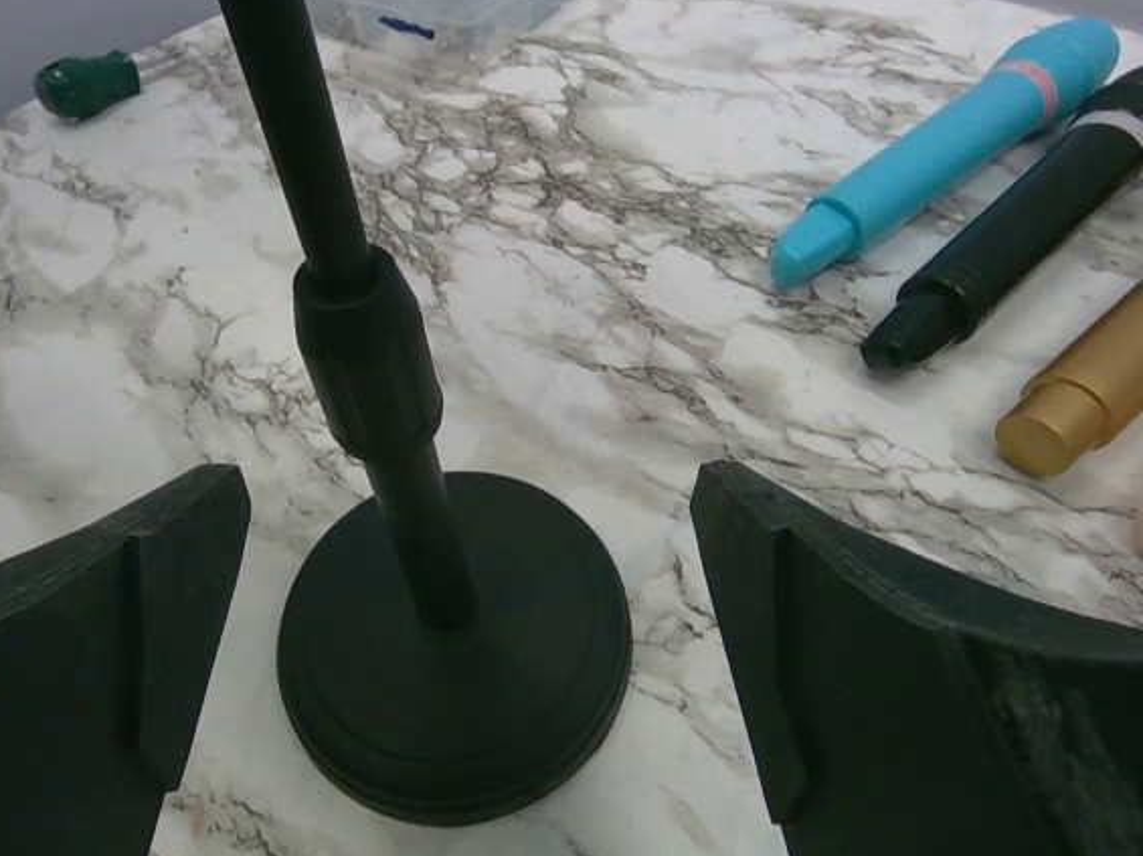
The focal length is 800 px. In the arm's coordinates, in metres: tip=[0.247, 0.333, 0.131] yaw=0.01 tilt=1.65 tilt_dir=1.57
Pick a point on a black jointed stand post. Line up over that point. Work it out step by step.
Black jointed stand post: at (452, 660)
Going straight down, the gripper lands at: (514, 708)
Error right in the image ≈ -0.017 m
Error up in the image ≈ 0.014 m
Image right, in the arm's axes = (cos(yaw), sin(yaw)) = (cos(0.01), sin(0.01)) = (1.000, 0.010)
Image up, in the arm's axes = (-sin(yaw), cos(yaw)) = (-0.010, 1.000)
Move = error right * image right + error up * image up = -0.017 * (1.000, 0.010) + 0.014 * (-0.010, 1.000) = (-0.017, 0.014) m
Target = tip + move = (0.247, 0.333) + (-0.017, 0.014) = (0.230, 0.347) m
Distance to move = sqrt((-0.017)^2 + 0.014^2) = 0.022 m
Lined up to begin with (within 0.02 m)? 0.022 >= 0.02, so no
